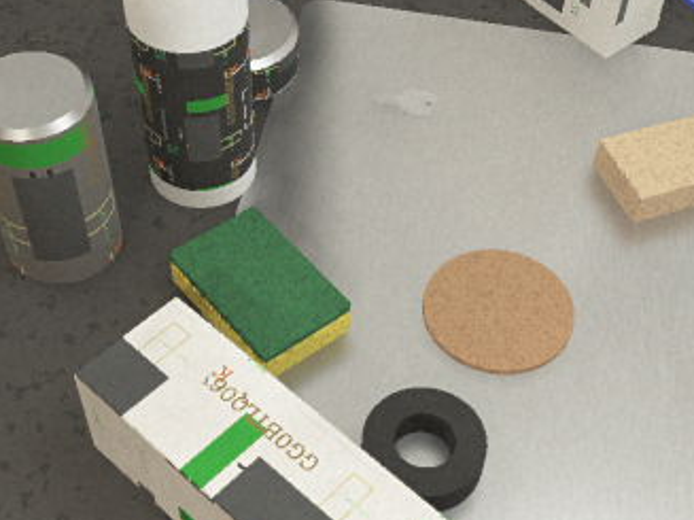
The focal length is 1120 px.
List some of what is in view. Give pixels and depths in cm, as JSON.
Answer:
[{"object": "can", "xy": [45, 164], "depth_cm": 57.1}, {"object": "box", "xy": [686, 162], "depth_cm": 69.4}, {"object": "bottle", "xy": [189, 45], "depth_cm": 59.2}]

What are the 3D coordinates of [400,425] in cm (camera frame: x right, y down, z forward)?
(2.7, 8.6, 57.5)

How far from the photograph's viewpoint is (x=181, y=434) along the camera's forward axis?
0.507 metres

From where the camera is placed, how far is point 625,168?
689 mm

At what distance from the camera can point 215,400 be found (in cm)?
52.0

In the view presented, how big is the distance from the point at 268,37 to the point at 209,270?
0.191m

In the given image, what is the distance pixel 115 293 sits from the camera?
2.119 ft

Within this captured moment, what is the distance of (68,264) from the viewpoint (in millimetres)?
631

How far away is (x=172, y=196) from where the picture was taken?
0.686 metres

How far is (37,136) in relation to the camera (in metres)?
0.557

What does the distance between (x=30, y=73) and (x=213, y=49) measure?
0.310 feet

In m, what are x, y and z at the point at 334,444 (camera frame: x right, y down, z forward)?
(-0.006, 0.084, 0.506)

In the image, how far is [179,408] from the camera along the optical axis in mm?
516
